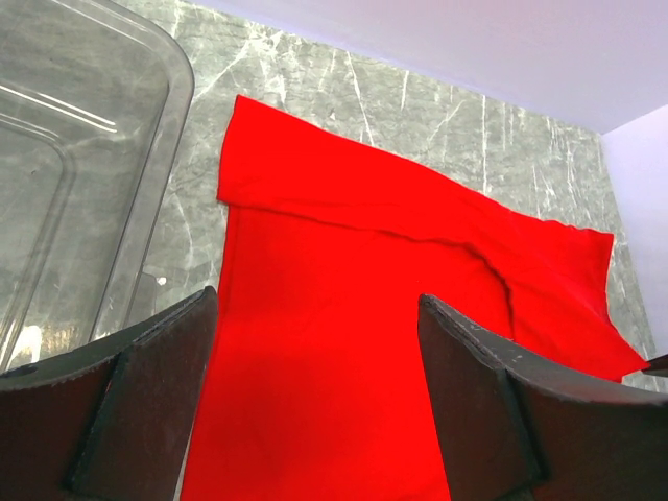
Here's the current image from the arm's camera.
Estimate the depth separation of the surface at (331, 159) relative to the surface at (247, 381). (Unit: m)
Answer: 0.091 meters
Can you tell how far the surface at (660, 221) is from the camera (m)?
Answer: 0.704 meters
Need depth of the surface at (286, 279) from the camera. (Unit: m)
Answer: 0.371 meters
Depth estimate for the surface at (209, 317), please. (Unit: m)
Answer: 0.142 meters
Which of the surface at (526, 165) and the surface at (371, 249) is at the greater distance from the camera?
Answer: the surface at (526, 165)
